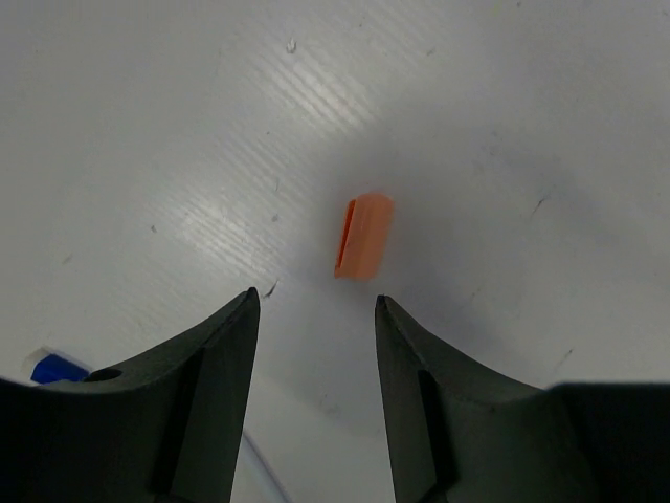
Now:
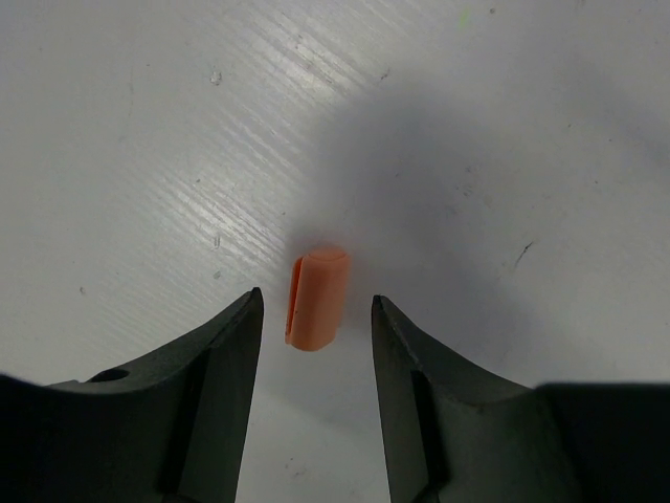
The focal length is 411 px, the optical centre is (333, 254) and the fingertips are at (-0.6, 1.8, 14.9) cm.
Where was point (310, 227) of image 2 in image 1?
[361, 176]
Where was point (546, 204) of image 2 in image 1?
[557, 166]
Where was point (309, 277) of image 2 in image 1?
[361, 214]
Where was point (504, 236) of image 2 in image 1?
[521, 191]
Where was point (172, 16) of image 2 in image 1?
out of view
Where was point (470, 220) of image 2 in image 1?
[494, 176]
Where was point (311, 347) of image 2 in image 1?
[359, 277]
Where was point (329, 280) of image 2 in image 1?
[377, 220]
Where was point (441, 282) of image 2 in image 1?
[467, 231]
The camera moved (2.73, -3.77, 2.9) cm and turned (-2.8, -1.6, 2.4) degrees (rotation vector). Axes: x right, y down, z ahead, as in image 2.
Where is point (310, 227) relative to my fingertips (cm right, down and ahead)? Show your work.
Match in image 1: (361, 176)
Lens distortion: small
With the camera's turn undone = (361, 176) rotated by (2.8, 1.6, -2.4) degrees = (369, 153)
Shift in y = 153 − 227 = -74 px
Pixels from centre = 153 − 254 = -101 px
Depth = (focal length × move down − pixels from centre × move ahead) ÷ shift = (411 × (-3.77) − (-101) × 2.9) ÷ (-74) = (-1549.47 − (-292.9)) ÷ (-74) = -1256.57 ÷ (-74) = 17.0 cm
Right of the camera = (x − centre x) × depth ÷ focal length = (310 − 333) × 17.0 ÷ 411 = -1.0 cm
Down from the camera = (y − centre y) × depth ÷ focal length = (227 − 254) × 17.0 ÷ 411 = -1.1 cm
From the fingertips = (right, down, depth) − fingertips = (-1.0, -1.1, 17.0) − (-0.6, 1.8, 14.9) = (-0.4, -2.9, 2.1) cm
Would closing now pinch that exact spot? no
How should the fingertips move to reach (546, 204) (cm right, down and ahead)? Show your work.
Match in image 1: (557, 166)
Lens distortion: small
With the camera's turn undone = (557, 166) rotated by (2.8, 1.6, -2.4) degrees = (571, 133)
Shift in y = 133 − 204 = -71 px
Pixels from centre = 133 − 254 = -121 px
Depth = (focal length × move down − pixels from centre × move ahead) ÷ shift = (411 × (-3.77) − (-121) × 2.9) ÷ (-71) = (-1549.47 − (-350.9)) ÷ (-71) = -1198.57 ÷ (-71) = 16.9 cm
Right of the camera ≈ 8.9 cm
Down from the camera ≈ -2.0 cm
From the fingertips = (right, down, depth) − fingertips = (8.9, -2.0, 16.9) − (-0.6, 1.8, 14.9) = (9.5, -3.8, 2.0) cm
Would closing now pinch that exact spot? no
